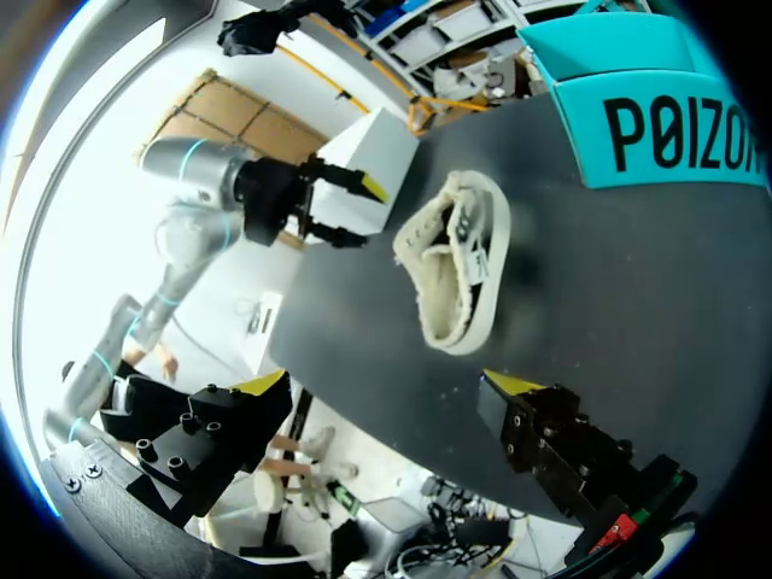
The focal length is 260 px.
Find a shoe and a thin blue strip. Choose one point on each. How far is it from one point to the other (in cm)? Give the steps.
Shoe: at (454, 304), depth ≈ 30.4 cm
Thin blue strip: at (181, 177), depth ≈ 23.7 cm
Gap across the image ≈ 39.3 cm
Depth gap = 30.4 - 23.7 = 6.7 cm
Total distance = √(gap across the image² + depth gap²) = √(39.3² + 6.7²) = 39.9 cm
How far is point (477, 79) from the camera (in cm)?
156.0
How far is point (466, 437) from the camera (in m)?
0.240
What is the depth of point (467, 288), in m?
0.252
